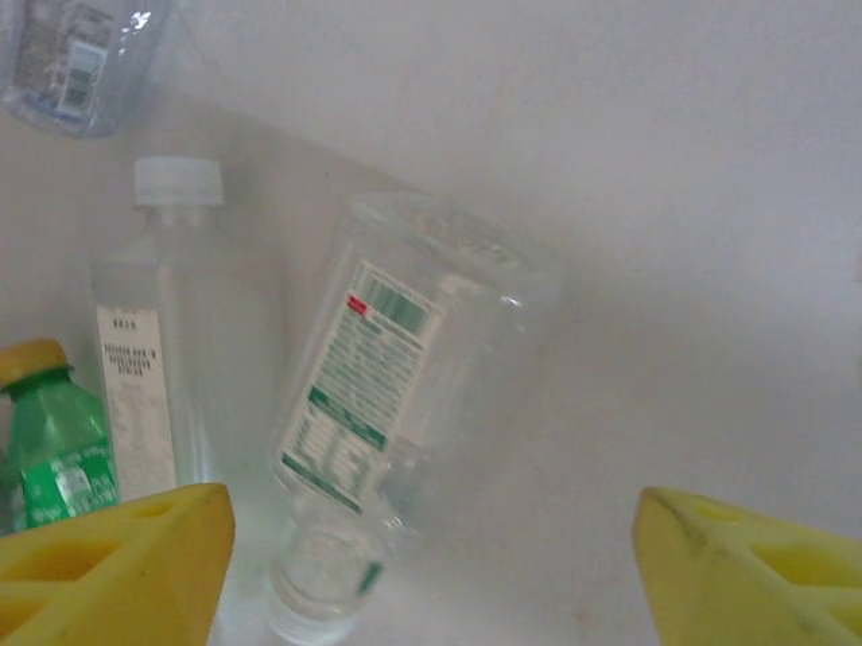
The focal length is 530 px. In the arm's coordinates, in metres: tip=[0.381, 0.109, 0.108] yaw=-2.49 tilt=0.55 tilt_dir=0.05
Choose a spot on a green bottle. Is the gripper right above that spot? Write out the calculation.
Green bottle: pixel (58, 474)
Spot straight below the gripper: (561, 383)
Error right in the image ≈ -0.208 m
Error up in the image ≈ -0.058 m
Image right, in the arm's axes = (cos(yaw), sin(yaw)) = (cos(-2.49), sin(-2.49)) = (-0.795, -0.606)
Image up, in the arm's axes = (-sin(yaw), cos(yaw)) = (0.606, -0.795)
Move = error right · image right + error up · image up = -0.208 · (-0.795, -0.606) + (-0.058) · (0.606, -0.795) = (0.130, 0.172) m
Target = tip + move = (0.381, 0.109) + (0.130, 0.172) = (0.511, 0.281) m
Distance to move = √(0.130² + 0.172²) = 0.216 m
Lined up (within 0.02 m)? 0.216 ≥ 0.02, so no
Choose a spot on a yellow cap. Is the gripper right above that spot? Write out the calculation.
Yellow cap: pixel (31, 357)
Spot straight below the gripper: (561, 383)
Error right in the image ≈ -0.247 m
Error up in the image ≈ -0.012 m (measured parallel to the ground, though from here the point appears above the landing spot)
Image right, in the arm's axes = (cos(yaw), sin(yaw)) = (cos(-2.49), sin(-2.49)) = (-0.795, -0.606)
Image up, in the arm's axes = (-sin(yaw), cos(yaw)) = (0.606, -0.795)
Move = error right · image right + error up · image up = -0.247 · (-0.795, -0.606) + (-0.012) · (0.606, -0.795) = (0.189, 0.159) m
Target = tip + move = (0.381, 0.109) + (0.189, 0.159) = (0.570, 0.268) m
Distance to move = √(0.189² + 0.159²) = 0.247 m
Lined up (within 0.02 m)? 0.247 ≥ 0.02, so no
